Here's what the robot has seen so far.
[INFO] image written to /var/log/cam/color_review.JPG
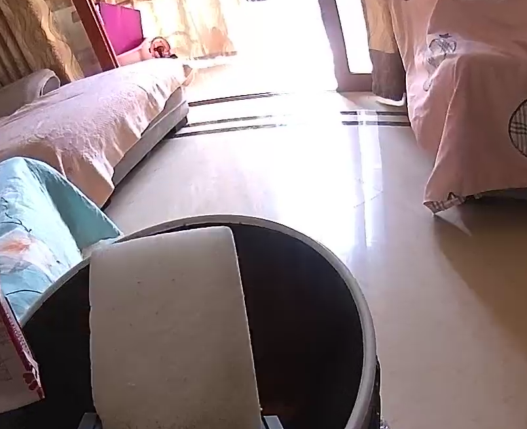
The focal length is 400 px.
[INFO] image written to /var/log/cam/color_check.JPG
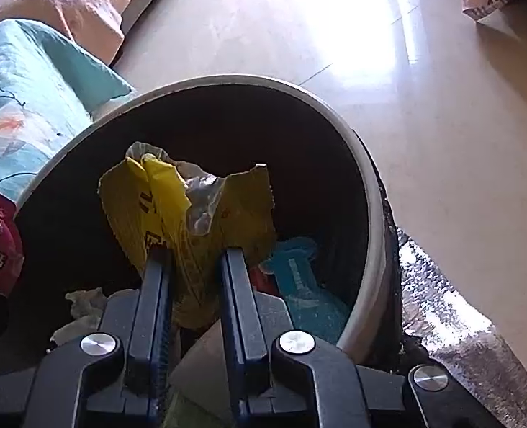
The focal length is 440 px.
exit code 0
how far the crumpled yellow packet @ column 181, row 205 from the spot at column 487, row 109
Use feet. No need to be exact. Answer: 3ft
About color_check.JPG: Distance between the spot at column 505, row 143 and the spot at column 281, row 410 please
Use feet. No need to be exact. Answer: 3ft
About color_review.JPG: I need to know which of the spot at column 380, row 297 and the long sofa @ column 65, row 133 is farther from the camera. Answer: The long sofa @ column 65, row 133
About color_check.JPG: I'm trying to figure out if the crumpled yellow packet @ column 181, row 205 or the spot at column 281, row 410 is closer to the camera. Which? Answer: The spot at column 281, row 410
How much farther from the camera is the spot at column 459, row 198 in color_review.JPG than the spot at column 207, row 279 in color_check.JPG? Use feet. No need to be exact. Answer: 3ft
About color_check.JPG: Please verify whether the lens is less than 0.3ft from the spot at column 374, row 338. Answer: Nope
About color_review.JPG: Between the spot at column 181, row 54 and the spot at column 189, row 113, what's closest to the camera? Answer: The spot at column 189, row 113
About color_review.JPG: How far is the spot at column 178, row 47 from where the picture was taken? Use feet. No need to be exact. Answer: 11ft
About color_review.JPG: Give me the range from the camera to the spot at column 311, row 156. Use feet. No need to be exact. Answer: 5ft
